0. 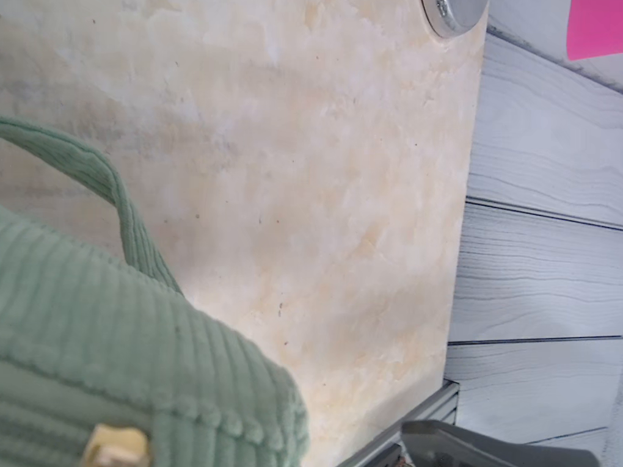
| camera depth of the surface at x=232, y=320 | 31.8 cm |
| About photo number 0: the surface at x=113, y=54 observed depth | 23.2 cm |
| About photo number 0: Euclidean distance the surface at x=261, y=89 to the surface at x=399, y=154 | 21.5 cm |
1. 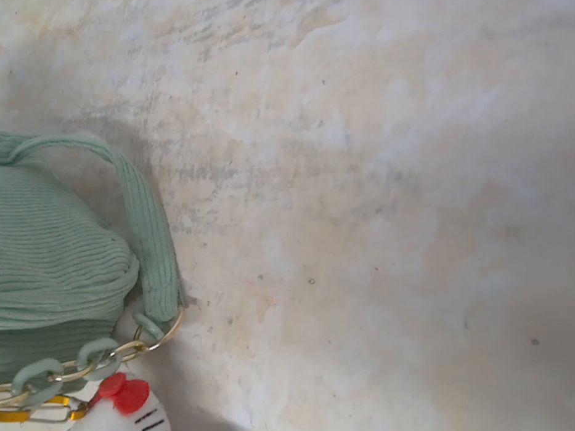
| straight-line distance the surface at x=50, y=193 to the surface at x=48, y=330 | 6.9 cm |
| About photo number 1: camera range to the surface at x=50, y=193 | 19.8 cm |
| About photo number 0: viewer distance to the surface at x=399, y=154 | 49.0 cm |
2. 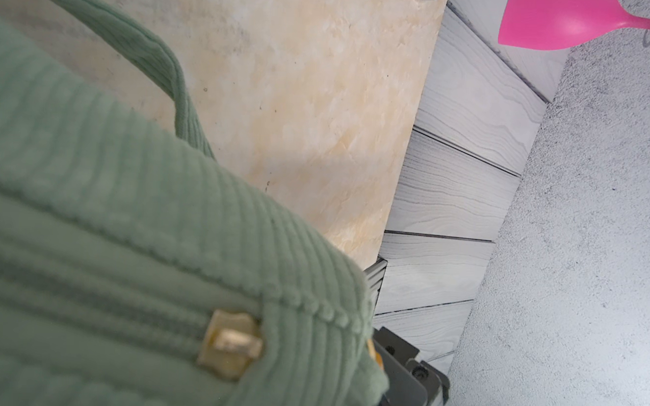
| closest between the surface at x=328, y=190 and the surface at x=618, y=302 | the surface at x=328, y=190 |
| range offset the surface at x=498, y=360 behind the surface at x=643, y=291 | 19.7 cm |
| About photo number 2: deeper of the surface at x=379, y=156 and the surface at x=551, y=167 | the surface at x=551, y=167 |
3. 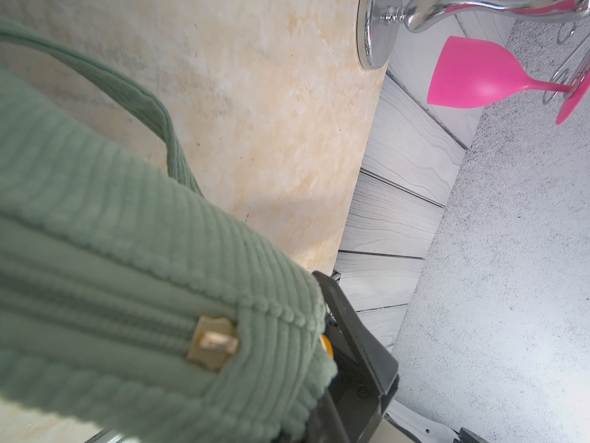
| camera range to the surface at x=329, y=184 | 52.7 cm |
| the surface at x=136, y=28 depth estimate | 18.3 cm |
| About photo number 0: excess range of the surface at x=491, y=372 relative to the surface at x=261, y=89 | 36.4 cm |
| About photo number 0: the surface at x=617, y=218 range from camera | 64.2 cm |
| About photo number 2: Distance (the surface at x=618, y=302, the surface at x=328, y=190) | 60.6 cm |
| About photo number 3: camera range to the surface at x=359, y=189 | 66.0 cm |
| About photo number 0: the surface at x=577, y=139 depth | 63.3 cm |
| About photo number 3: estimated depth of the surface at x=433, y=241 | 70.0 cm |
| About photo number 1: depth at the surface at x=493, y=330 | 15.8 cm |
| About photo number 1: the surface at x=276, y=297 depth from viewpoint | 19.1 cm |
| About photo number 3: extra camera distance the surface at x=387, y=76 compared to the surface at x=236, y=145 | 28.7 cm |
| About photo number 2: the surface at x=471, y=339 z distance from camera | 81.9 cm |
